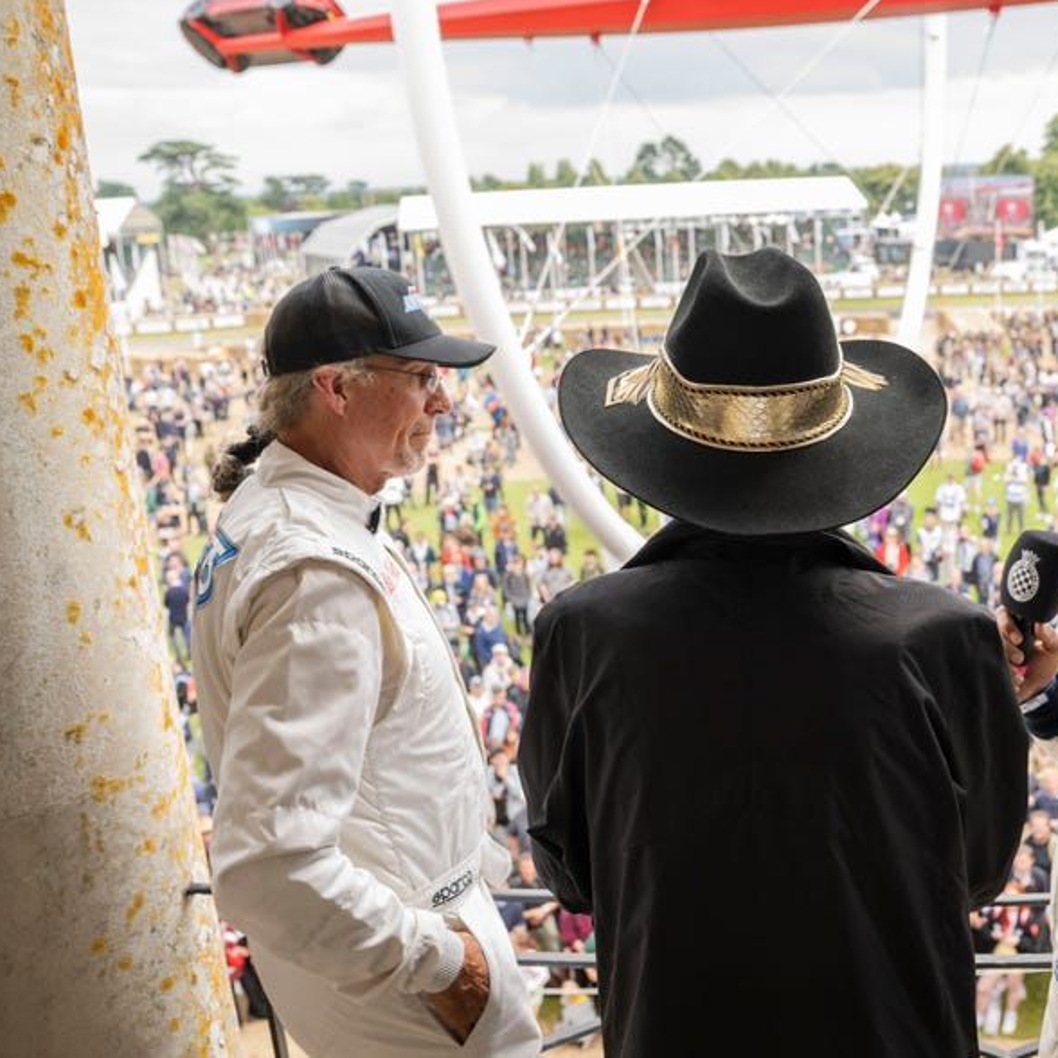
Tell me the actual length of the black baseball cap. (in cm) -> close to 26 centimeters
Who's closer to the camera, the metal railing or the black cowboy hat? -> It looks like the black cowboy hat is nearer.
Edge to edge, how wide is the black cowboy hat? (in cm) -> Something like 34 centimeters.
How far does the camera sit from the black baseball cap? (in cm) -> The depth is 196 centimeters.
